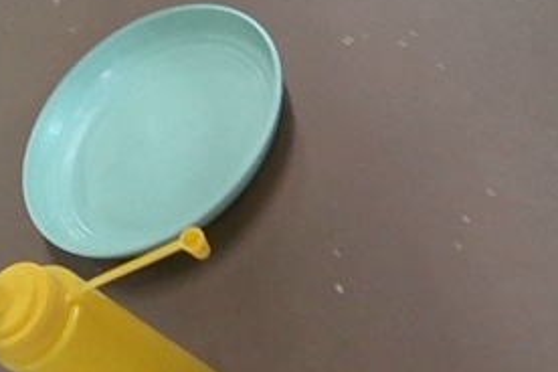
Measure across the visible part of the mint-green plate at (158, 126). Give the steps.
True size ≈ 19.6 cm
Edges: (48, 238), (260, 26)
Size in the image = √((260 − 48)² + (238 − 26)²) = 300 px
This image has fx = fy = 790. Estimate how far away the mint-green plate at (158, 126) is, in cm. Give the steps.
Depth = focal length × true size ÷ size in the image = 790 × 19.6 ÷ 300 = 51.6 cm
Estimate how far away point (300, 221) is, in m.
0.462
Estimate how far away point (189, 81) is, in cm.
54.6
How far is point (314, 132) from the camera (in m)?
0.486
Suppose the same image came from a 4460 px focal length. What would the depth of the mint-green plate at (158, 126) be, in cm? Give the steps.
Depth = focal length × true size ÷ size in the image = 4460 × 19.6 ÷ 300 = 291.4 cm
